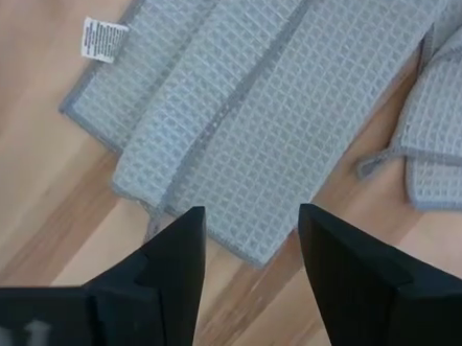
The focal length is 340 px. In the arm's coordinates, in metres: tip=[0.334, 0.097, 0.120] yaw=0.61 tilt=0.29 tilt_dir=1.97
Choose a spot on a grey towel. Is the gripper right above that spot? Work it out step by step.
Grey towel: pixel (300, 86)
Where the gripper would land: (224, 176)
Error right in the image ≈ 0.051 m
Error up in the image ≈ 0.061 m
Image right, in the arm's axes = (cos(yaw), sin(yaw)) = (cos(0.61), sin(0.61)) = (0.820, 0.573)
Image up, in the arm's axes = (-sin(yaw), cos(yaw)) = (-0.573, 0.820)
Move = error right × image right + error up × image up = 0.051 × (0.820, 0.573) + 0.061 × (-0.573, 0.820) = (0.007, 0.079) m
New position = tip + move = (0.334, 0.097) + (0.007, 0.079) = (0.341, 0.176) m
Length of the move = √(0.007² + 0.079²) = 0.079 m
Lined up (within 0.02 m)? 0.079 ≥ 0.02, so no
